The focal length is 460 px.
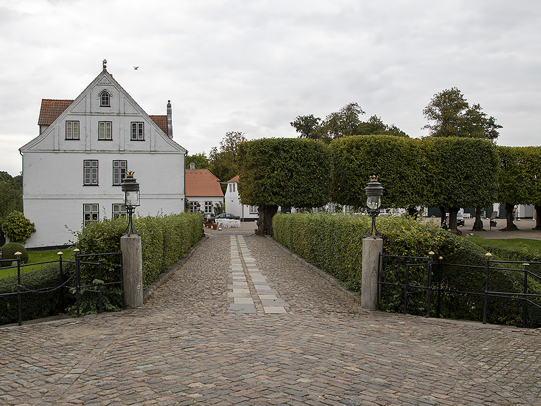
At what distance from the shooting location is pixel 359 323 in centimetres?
757

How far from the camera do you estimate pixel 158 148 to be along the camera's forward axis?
102 ft

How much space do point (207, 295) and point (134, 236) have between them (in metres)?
2.39

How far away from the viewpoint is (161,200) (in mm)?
31147

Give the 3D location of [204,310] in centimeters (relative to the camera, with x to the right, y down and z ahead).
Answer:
(-122, 197, 825)

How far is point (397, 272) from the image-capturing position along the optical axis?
8650 millimetres

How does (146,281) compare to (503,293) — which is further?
(146,281)

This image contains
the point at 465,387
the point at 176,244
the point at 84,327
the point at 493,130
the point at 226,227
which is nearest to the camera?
the point at 465,387

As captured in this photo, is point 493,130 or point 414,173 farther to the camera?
point 493,130

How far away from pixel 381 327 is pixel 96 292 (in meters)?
4.91

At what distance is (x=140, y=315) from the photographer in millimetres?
7830

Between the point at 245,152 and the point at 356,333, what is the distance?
2505 cm

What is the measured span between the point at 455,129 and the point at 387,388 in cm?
4762

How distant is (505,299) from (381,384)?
4.88 metres

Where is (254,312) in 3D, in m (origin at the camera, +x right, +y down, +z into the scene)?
(-0.30, 1.96, 8.18)

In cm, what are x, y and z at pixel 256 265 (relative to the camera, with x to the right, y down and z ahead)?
(-50, 212, 1552)

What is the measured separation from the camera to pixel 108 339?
20.4ft

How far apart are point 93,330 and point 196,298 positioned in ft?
9.83

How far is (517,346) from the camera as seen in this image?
6.35 metres

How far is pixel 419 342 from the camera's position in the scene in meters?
6.52

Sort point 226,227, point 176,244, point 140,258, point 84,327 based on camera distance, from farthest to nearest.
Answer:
point 226,227 → point 176,244 → point 140,258 → point 84,327

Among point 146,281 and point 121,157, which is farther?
point 121,157

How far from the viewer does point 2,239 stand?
95.0ft
